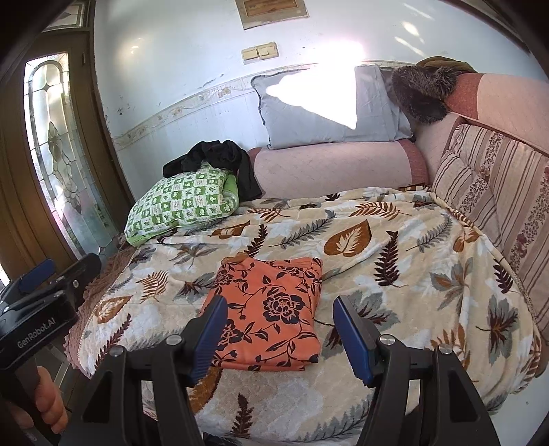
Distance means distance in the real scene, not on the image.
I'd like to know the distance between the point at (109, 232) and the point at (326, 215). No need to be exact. 1232 mm
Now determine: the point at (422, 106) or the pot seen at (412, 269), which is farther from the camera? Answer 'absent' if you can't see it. absent
